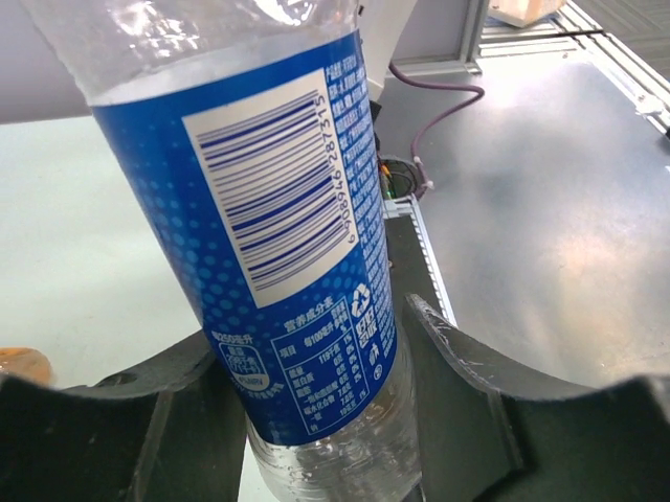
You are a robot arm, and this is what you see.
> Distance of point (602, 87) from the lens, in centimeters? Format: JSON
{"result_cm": 64.8}
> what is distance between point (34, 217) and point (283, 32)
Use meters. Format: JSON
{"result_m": 0.591}
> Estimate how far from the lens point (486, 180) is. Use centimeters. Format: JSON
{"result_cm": 52.2}
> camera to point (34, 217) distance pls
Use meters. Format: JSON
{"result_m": 0.515}
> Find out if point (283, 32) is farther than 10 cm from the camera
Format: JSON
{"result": false}
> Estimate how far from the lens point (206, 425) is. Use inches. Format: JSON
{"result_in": 3.4}
